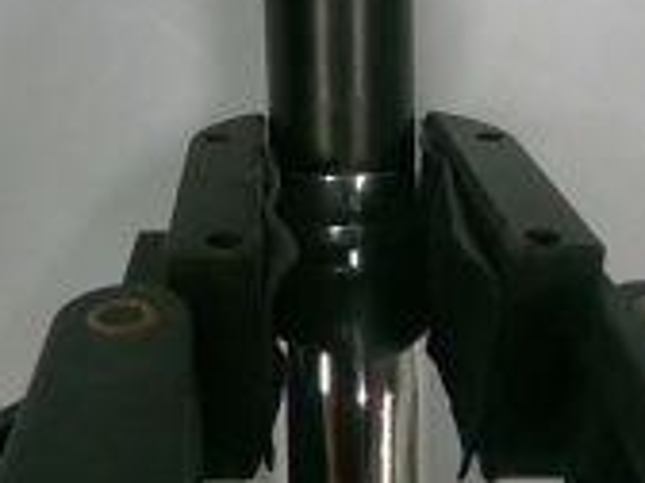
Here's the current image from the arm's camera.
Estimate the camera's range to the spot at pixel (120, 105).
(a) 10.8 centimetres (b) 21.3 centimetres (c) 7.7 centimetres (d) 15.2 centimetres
a
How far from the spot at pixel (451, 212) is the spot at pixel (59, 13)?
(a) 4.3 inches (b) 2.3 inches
b
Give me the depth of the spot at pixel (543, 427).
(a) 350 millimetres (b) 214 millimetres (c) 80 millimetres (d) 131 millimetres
c
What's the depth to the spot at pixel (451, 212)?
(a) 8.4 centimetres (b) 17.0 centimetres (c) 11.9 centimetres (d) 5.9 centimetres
a
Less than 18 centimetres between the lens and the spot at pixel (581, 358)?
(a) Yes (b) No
a
